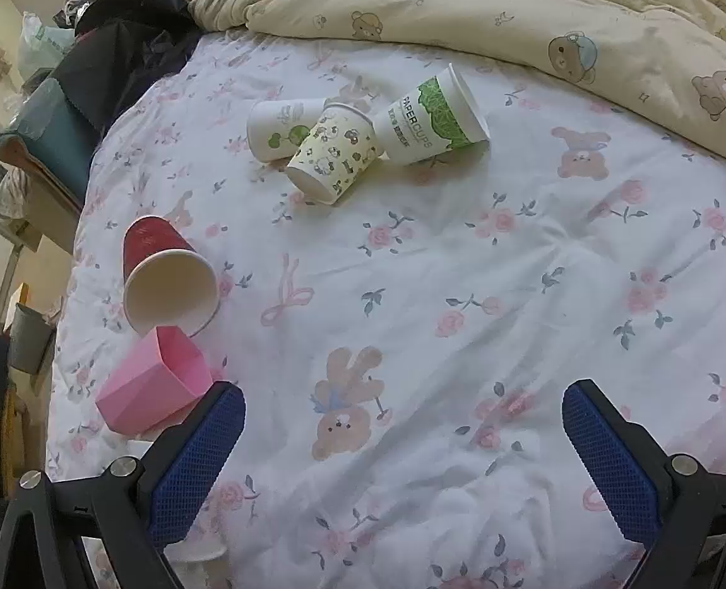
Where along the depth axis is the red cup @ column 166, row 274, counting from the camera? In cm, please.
approx. 28.5 centimeters
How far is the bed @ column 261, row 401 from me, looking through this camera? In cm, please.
approx. 27.3 centimeters
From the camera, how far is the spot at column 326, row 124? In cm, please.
approx. 30.7 centimeters
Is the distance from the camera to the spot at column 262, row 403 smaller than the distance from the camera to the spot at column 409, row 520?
nope
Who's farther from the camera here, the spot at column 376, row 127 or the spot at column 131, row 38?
the spot at column 131, row 38
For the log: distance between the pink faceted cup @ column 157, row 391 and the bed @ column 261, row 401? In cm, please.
approx. 8.0 centimeters
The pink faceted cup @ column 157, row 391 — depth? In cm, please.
approx. 25.4 centimeters
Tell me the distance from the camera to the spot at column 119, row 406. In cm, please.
approx. 25.6 centimeters
